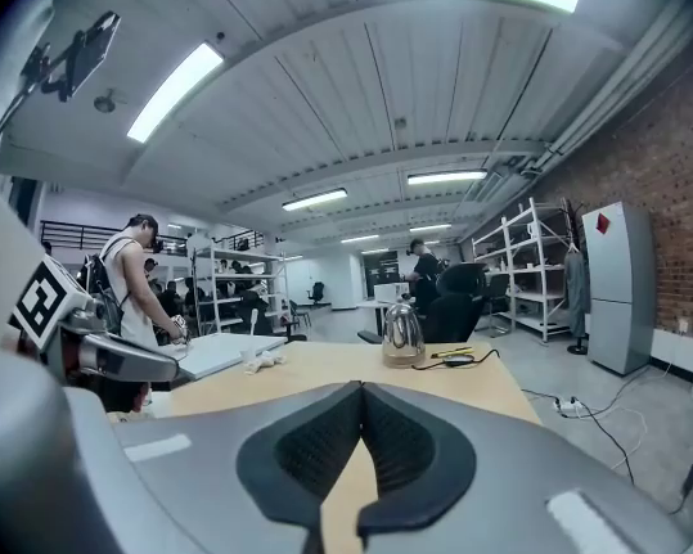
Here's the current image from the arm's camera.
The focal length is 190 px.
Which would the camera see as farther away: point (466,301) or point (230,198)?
point (230,198)
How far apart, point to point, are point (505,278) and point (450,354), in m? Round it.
3.0
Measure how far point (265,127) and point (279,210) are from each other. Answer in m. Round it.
2.4
